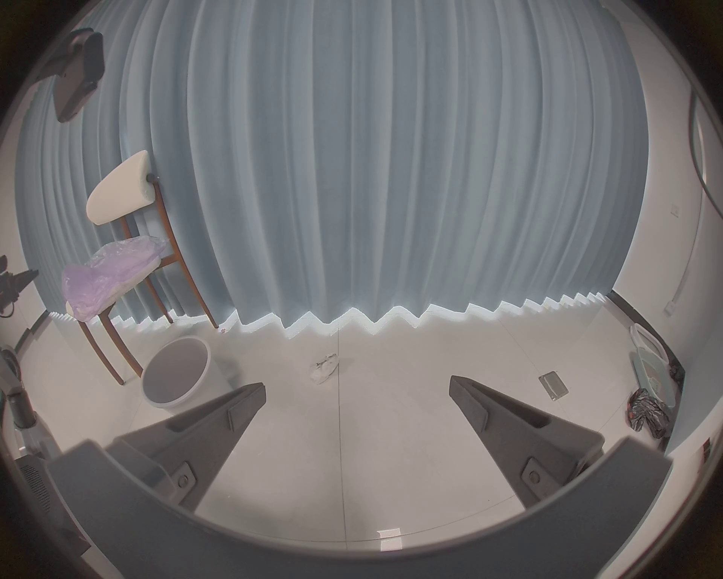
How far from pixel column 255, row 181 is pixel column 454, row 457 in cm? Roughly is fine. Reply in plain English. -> From pixel column 454, row 457 to pixel column 255, row 181 it is 96 cm.
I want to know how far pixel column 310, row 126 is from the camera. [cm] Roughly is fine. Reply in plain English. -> Judging by eye, pixel column 310, row 126 is 42 cm from the camera.
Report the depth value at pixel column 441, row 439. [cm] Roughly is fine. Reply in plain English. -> From where the picture was taken, pixel column 441, row 439 is about 44 cm away.
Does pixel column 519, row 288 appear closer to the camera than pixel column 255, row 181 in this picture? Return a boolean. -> False
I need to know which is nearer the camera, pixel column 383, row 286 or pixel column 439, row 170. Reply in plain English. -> Between pixel column 439, row 170 and pixel column 383, row 286, the nearer to the camera turns out to be pixel column 439, row 170.
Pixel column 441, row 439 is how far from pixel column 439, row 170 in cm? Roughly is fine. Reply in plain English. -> A string stretched from pixel column 439, row 170 to pixel column 441, row 439 would measure 80 cm.
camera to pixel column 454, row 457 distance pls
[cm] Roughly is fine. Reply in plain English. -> Pixel column 454, row 457 has a depth from the camera of 40 cm.
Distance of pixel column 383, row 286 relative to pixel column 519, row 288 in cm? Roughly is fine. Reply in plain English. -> The distance from pixel column 519, row 288 to pixel column 383, row 286 is 71 cm.
